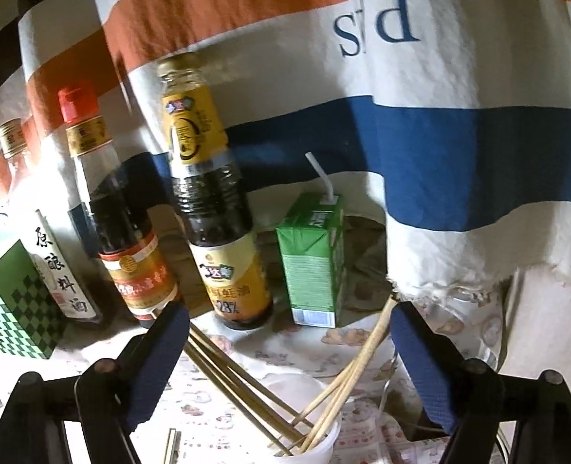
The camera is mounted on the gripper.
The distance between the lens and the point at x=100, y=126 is 8.3 inches.
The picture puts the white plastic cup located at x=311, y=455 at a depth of 8.0 inches.
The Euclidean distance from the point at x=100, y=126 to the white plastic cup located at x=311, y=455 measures 13.2 inches.
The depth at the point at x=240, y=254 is 9.5 inches.
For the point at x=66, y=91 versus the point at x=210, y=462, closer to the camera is the point at x=66, y=91.
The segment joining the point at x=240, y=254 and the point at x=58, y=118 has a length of 8.6 inches.
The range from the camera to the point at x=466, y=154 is 4.8 inches.
